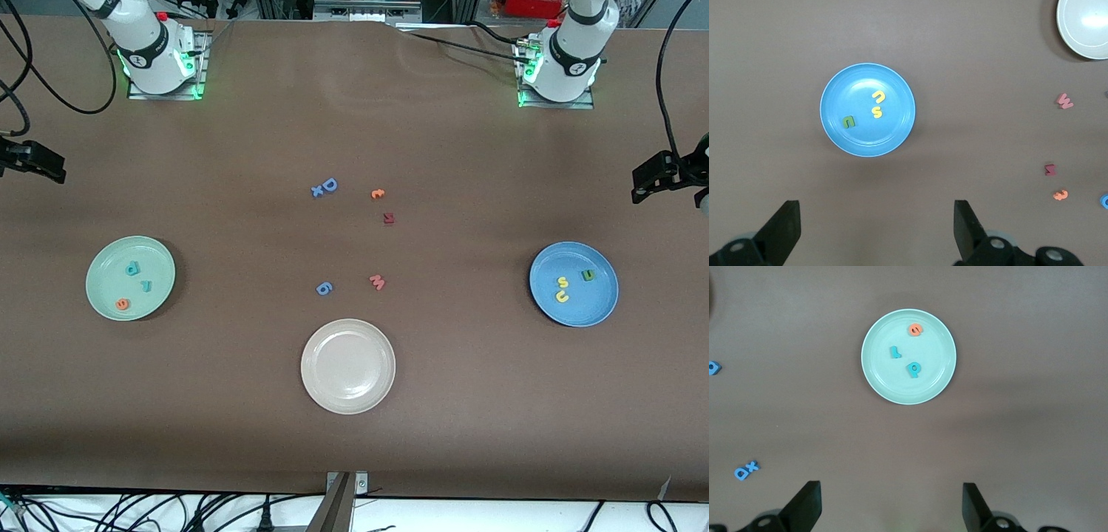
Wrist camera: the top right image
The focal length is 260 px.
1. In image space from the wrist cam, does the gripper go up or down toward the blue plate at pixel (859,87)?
up
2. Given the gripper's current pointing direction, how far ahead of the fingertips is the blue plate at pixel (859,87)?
15.7 in
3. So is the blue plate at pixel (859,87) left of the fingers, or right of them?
left
